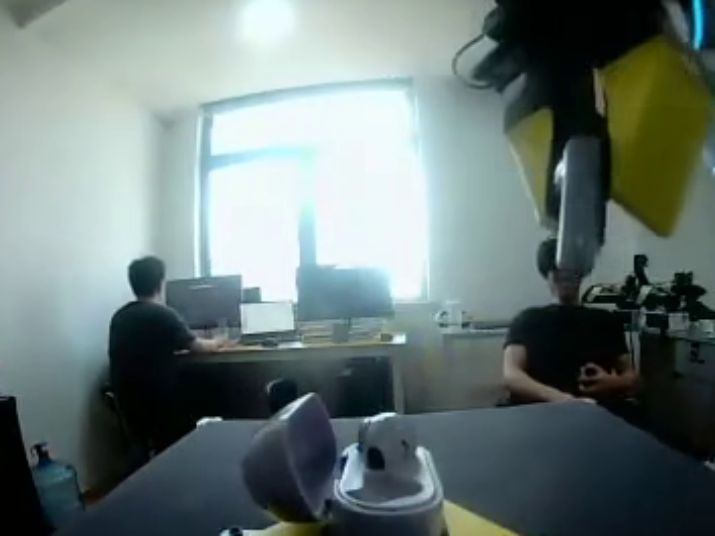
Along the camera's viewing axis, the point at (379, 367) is 2.123 metres out.
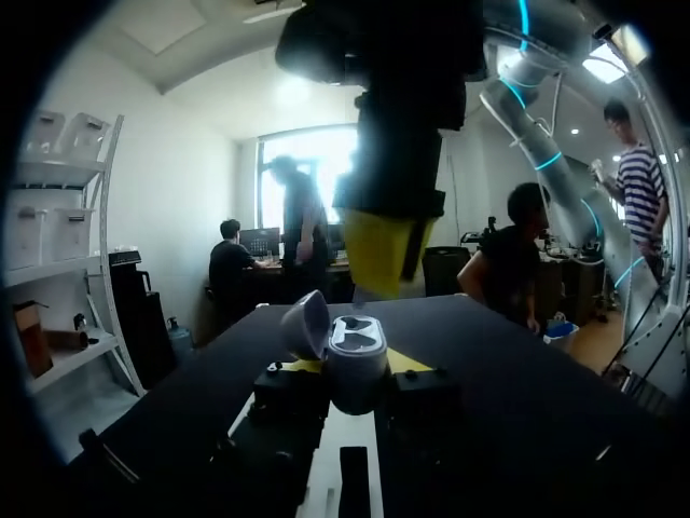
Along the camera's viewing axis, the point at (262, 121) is 2.260 metres out.
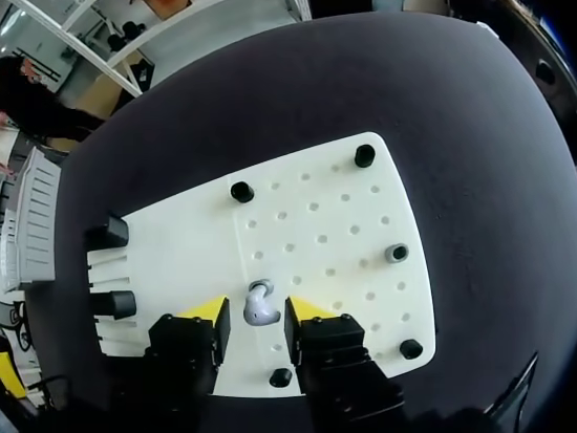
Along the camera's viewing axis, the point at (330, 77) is 0.160 metres out.
